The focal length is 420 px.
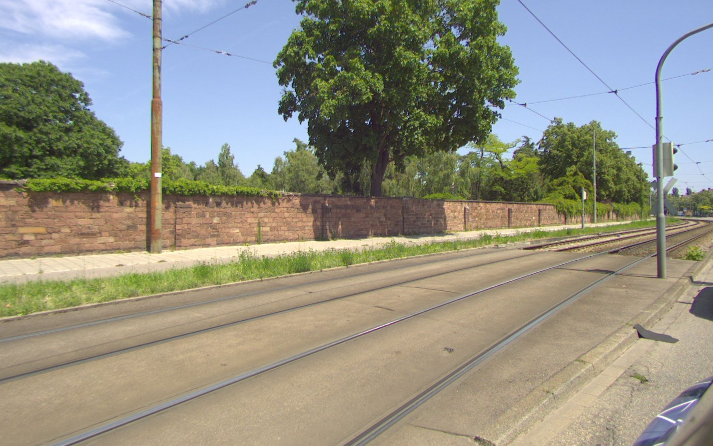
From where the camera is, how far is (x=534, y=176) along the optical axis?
233ft

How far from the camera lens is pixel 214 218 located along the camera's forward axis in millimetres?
14861

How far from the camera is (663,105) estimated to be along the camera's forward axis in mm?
9798

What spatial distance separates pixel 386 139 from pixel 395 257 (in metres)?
10.3

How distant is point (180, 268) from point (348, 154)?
12.7m

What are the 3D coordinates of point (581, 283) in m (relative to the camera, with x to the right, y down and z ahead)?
(4.54, 1.18, 8.93)

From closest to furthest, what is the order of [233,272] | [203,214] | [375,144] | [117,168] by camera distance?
[233,272] → [203,214] → [375,144] → [117,168]

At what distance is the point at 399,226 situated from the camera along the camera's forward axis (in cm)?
2325

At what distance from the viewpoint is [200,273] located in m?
8.35

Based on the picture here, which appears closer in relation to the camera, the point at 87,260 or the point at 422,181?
the point at 87,260

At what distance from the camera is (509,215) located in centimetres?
3430

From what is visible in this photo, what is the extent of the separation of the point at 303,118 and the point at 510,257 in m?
11.2

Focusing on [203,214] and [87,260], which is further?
[203,214]

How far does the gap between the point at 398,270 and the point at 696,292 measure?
5.91m

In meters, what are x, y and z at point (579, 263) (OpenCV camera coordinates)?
(6.14, 1.08, 12.14)

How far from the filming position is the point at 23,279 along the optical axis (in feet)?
26.6

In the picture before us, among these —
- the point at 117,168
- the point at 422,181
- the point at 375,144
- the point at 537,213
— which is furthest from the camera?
the point at 422,181

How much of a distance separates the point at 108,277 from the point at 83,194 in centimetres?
524

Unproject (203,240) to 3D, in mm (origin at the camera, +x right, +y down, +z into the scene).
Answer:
(-5372, 597, 14546)

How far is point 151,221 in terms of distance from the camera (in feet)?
41.4

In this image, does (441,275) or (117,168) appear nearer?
(441,275)

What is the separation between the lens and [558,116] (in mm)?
78888

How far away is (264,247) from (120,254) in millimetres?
4814
